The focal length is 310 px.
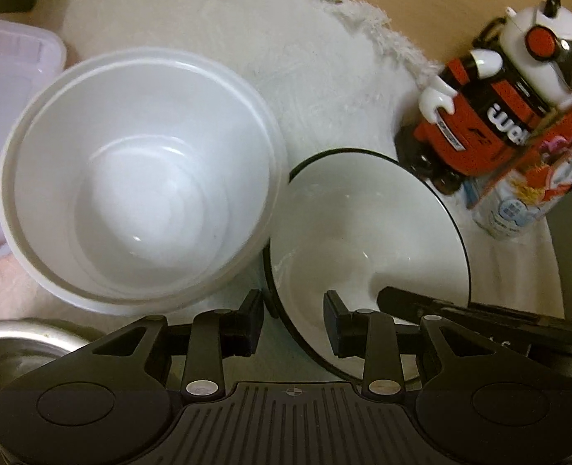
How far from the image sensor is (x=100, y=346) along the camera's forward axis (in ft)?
0.235

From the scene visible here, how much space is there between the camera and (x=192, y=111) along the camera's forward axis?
0.598ft

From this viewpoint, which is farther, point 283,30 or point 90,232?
point 283,30

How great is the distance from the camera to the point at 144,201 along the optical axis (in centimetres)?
19.7

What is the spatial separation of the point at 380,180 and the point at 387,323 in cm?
11.3

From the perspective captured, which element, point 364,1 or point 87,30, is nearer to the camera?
point 87,30

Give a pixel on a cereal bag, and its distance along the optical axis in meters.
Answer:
(541, 165), 0.208 meters

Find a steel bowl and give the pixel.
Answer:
(15, 347)

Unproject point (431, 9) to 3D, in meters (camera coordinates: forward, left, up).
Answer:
(0.228, -0.145, 0.224)

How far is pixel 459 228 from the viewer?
30.3 centimetres

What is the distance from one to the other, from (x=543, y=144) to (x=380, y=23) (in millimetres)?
195

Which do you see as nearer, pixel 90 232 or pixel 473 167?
pixel 90 232

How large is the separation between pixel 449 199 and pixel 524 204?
0.090 m

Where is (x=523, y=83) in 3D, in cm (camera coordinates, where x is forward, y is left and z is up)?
(17.2, -18.8, 11.6)

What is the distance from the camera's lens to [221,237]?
20.8 cm

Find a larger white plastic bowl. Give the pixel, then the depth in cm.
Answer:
(139, 207), 19.5 cm

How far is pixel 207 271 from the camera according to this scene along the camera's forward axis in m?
0.192

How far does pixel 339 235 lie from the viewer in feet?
0.662

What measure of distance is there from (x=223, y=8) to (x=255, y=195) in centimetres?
17.9

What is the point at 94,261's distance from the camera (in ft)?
0.563
